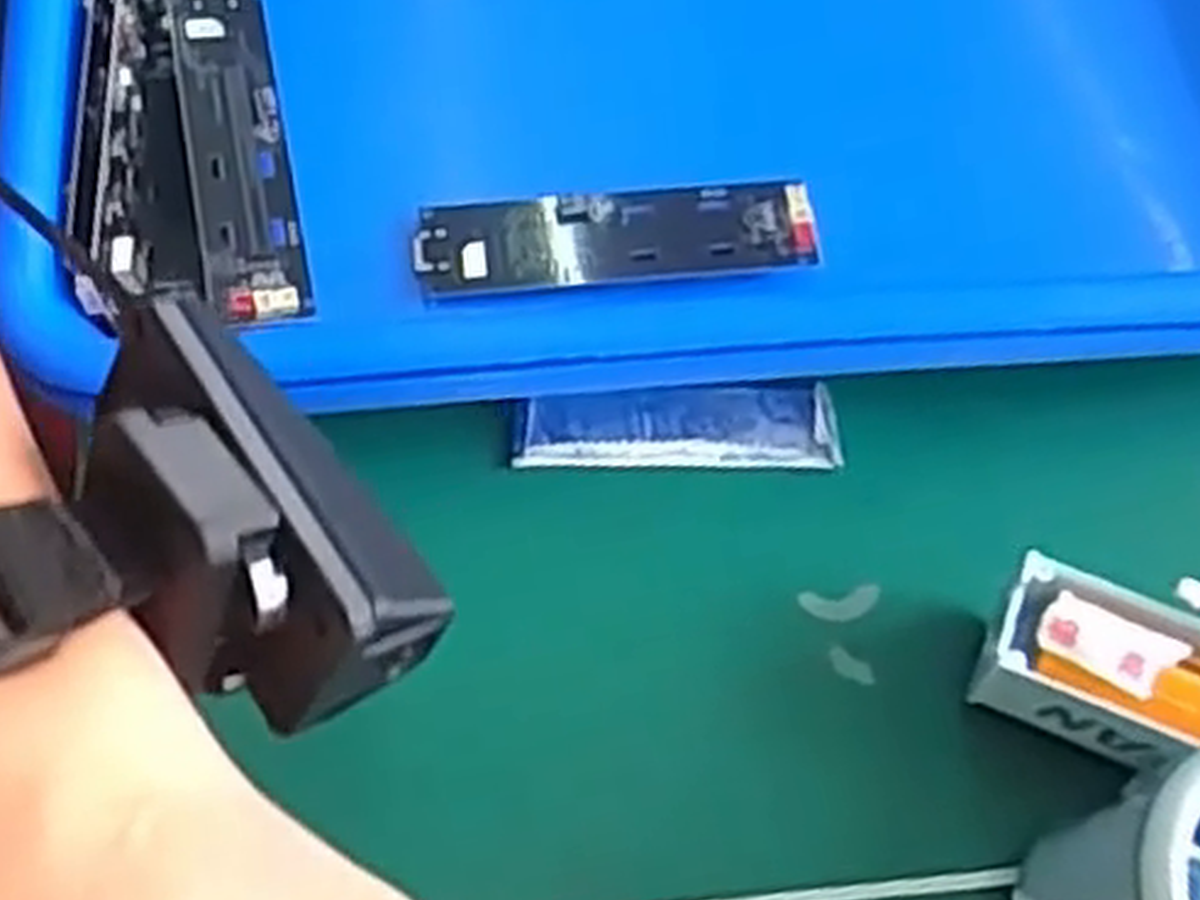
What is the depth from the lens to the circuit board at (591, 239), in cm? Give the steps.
Edges: (411, 255), (814, 224)
Actual size across the line of sight ≈ 9.4 cm
Apparent size = √((814 - 411)² + (255 - 224)²) = 404 px
Focal length ≈ 1530 px
Depth = focal length · actual size / apparent size = 1530 · 9.4 / 404 = 35.6 cm
